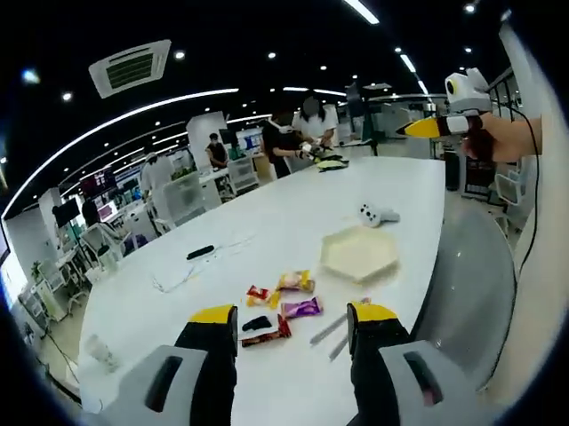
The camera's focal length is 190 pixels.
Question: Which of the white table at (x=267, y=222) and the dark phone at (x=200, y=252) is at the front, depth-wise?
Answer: dark phone

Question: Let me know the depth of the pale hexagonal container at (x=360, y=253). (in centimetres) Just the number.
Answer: 47

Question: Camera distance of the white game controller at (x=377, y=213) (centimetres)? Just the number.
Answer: 56

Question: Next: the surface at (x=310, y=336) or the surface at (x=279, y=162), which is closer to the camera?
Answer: surface at (x=310, y=336)

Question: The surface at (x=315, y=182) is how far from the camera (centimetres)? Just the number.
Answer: 118

